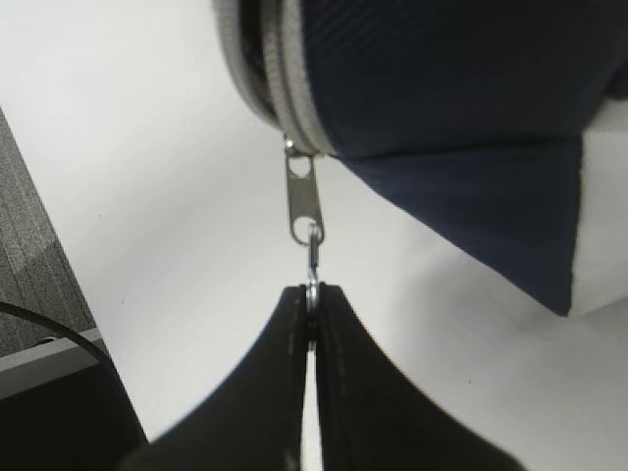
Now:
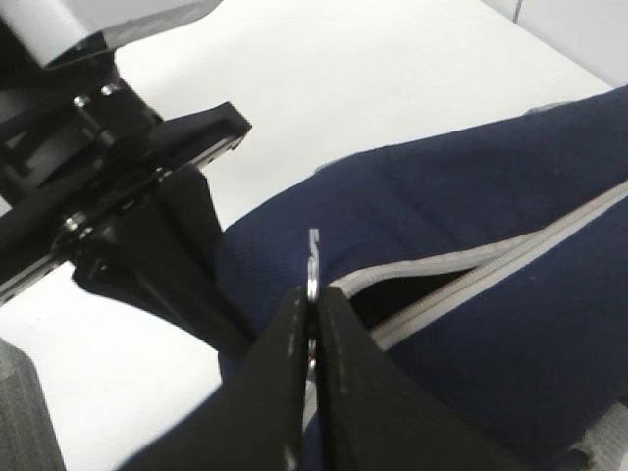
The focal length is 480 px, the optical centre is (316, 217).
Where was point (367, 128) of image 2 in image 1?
out of view
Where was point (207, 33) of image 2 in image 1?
out of view
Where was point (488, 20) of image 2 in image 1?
out of view
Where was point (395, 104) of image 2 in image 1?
out of view
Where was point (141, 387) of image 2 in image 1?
[140, 131]
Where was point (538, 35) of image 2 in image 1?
out of view
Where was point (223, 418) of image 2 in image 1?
on the gripper
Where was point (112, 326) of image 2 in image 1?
[93, 60]
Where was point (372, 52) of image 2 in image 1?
out of view
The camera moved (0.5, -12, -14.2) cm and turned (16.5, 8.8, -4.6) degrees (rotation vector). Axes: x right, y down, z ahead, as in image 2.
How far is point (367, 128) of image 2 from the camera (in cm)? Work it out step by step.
Match in image 1: out of view, so can't triangulate
Depth ≈ 52.8 cm
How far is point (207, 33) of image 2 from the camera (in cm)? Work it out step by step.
Match in image 1: out of view, so can't triangulate
Depth ≈ 65.0 cm
